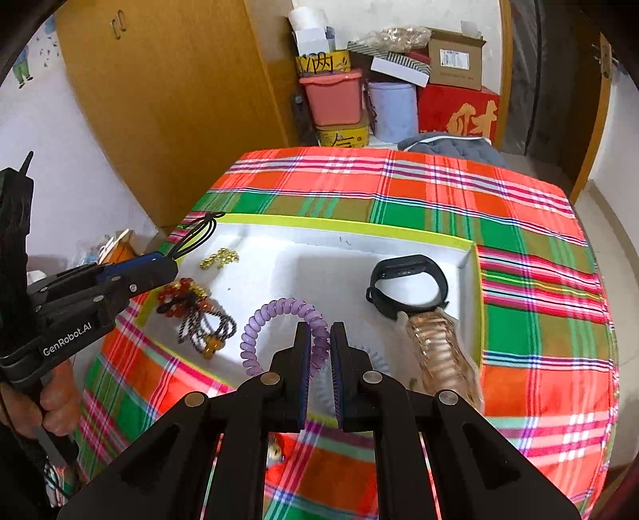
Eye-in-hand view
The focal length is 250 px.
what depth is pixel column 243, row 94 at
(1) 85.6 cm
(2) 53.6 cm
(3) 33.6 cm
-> (2)
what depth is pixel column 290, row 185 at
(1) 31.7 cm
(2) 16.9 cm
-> (1)
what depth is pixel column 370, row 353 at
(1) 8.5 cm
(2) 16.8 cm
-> (2)
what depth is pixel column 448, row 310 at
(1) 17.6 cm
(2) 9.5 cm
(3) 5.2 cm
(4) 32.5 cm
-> (1)
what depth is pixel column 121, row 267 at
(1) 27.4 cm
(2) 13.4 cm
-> (2)
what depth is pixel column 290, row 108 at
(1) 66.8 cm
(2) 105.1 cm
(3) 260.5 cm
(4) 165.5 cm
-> (1)
